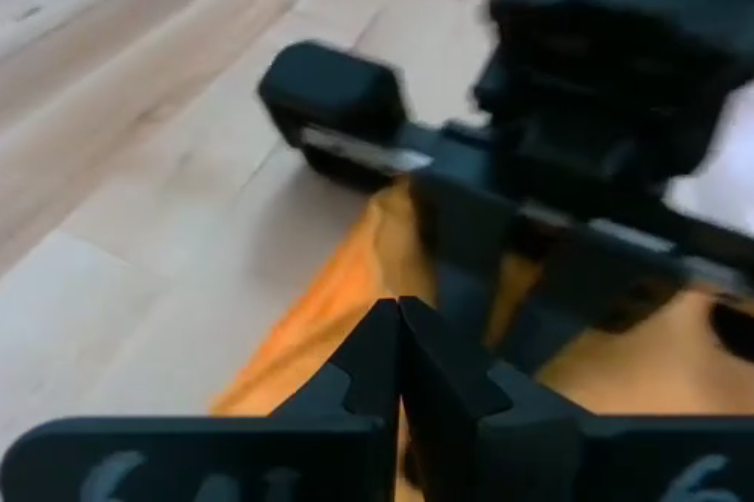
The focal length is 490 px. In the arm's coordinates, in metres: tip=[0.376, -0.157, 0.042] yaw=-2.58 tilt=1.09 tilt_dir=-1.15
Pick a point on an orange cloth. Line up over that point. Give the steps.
Orange cloth: at (656, 370)
Going straight down, the gripper lands at: (341, 406)
Gap right in the picture ≈ 0.098 m
Gap up in the picture ≈ 0.011 m
Picture right, in the arm's axes = (cos(yaw), sin(yaw)) = (cos(-2.58), sin(-2.58)) = (-0.846, -0.533)
Picture up, in the arm's axes = (-sin(yaw), cos(yaw)) = (0.533, -0.846)
Move = gap right × picture right + gap up × picture up = 0.098 × (-0.846, -0.533) + 0.011 × (0.533, -0.846) = (-0.077, -0.062) m
Target = tip + move = (0.376, -0.157) + (-0.077, -0.062) = (0.299, -0.219) m
Length of the move = √((-0.077)² + (-0.062)²) = 0.099 m
Lined up to begin with (within 0.02 m)? 0.099 ≥ 0.02, so no
